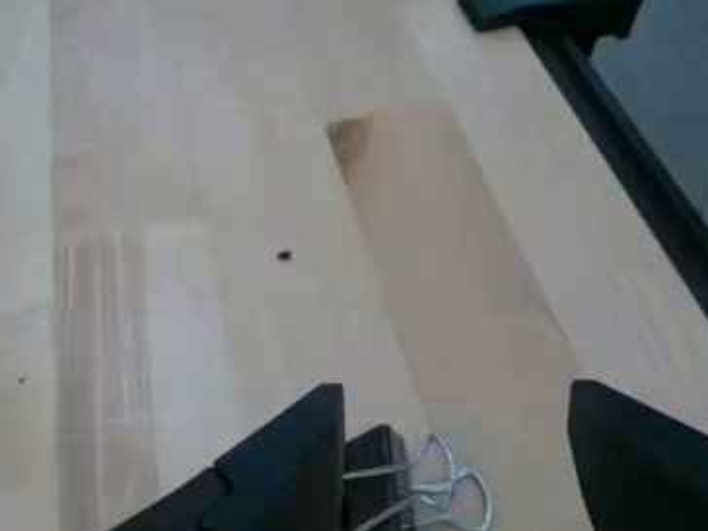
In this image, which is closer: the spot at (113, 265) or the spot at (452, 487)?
the spot at (452, 487)
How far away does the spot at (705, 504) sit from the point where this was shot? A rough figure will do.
6 cm
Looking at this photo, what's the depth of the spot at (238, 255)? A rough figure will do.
20 cm
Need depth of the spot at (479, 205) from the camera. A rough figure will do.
21 cm
